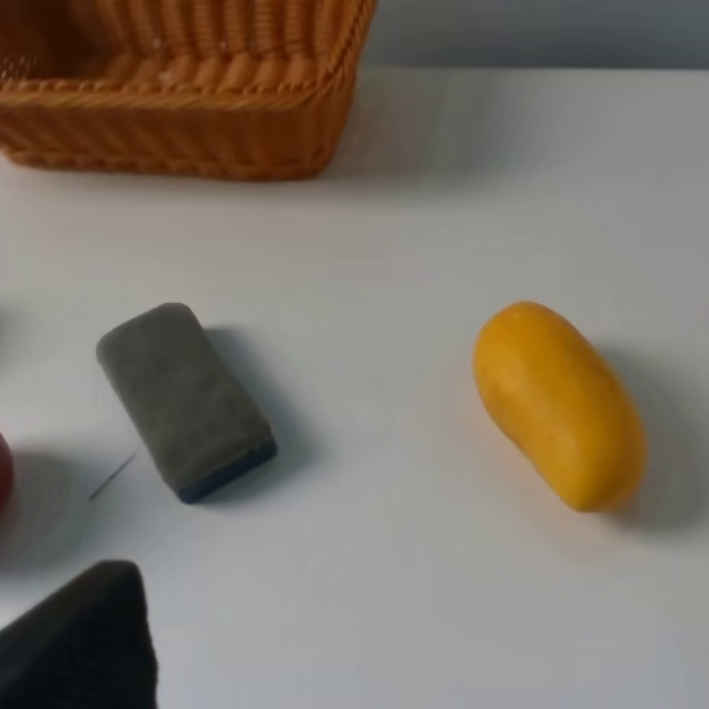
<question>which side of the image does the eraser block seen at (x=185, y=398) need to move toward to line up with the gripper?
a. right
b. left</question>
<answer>a</answer>
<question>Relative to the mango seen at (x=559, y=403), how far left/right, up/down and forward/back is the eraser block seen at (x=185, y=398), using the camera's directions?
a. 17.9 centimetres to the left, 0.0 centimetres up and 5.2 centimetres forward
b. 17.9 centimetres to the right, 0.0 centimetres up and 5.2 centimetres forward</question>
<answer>a</answer>
